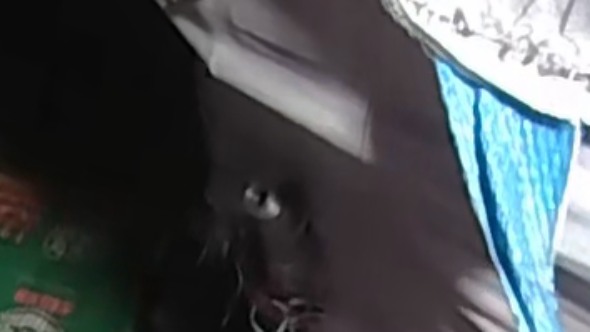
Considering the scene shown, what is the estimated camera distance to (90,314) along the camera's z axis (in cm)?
129.8

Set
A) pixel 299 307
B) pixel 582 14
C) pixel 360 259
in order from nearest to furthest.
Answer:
pixel 582 14 < pixel 360 259 < pixel 299 307

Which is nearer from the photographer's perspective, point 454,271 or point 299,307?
point 454,271

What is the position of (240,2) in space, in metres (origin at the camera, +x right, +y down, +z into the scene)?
(-0.031, -0.094, 0.597)

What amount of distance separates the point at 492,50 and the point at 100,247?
3.129 ft

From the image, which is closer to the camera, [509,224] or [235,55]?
[509,224]

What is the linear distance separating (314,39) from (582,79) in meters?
0.155

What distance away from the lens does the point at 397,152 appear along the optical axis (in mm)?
573

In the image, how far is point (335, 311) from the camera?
0.751 m

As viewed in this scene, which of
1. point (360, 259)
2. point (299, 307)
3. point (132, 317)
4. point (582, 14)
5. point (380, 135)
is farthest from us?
point (132, 317)

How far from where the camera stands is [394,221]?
1.986 ft

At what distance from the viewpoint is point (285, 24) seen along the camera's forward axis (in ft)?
1.923

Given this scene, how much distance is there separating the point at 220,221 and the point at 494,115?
0.394 m

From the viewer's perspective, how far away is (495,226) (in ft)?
1.630

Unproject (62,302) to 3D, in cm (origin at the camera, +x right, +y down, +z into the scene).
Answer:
(-29.3, 17.2, 130.5)

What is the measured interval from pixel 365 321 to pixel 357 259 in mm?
75

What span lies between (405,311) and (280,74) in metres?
0.179

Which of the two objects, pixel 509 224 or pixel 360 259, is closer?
pixel 509 224

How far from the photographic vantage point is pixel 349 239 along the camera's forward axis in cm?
66.8

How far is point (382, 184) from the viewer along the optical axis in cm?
58.8

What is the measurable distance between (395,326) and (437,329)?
0.049 m

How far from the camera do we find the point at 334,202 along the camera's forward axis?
0.671m

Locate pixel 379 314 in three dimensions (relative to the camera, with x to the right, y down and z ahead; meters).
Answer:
(0.057, 0.100, 0.704)
